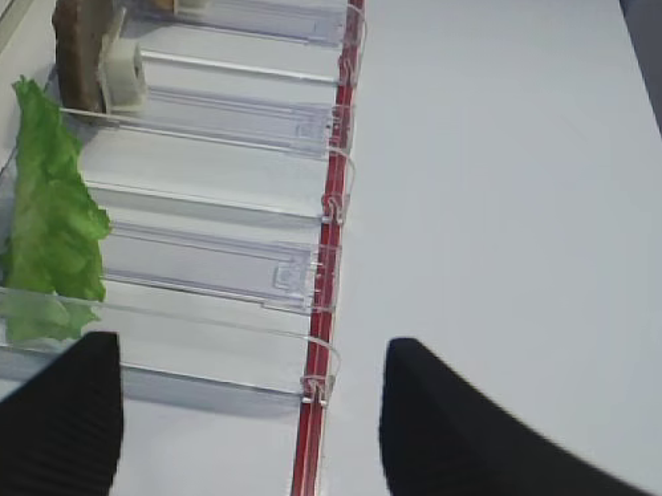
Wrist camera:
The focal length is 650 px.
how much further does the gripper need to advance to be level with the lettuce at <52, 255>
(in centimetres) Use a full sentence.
Projected onto the approach axis, the distance from the fingertips to the lettuce at <52, 255> comes to 14.7 centimetres.
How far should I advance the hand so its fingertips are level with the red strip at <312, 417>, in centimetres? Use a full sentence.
Looking down the gripper's axis, the fingertips are behind the red strip at <312, 417> by 13.8 centimetres.
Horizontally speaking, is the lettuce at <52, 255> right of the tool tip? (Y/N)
N.
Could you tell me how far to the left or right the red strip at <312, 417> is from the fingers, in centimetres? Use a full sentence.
Seen from the wrist camera, the red strip at <312, 417> is offset from the fingertips by 2.5 centimetres to the right.
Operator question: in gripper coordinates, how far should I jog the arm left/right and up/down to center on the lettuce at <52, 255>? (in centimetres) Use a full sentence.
The gripper should go 8.7 centimetres to the left and 4.0 centimetres down.
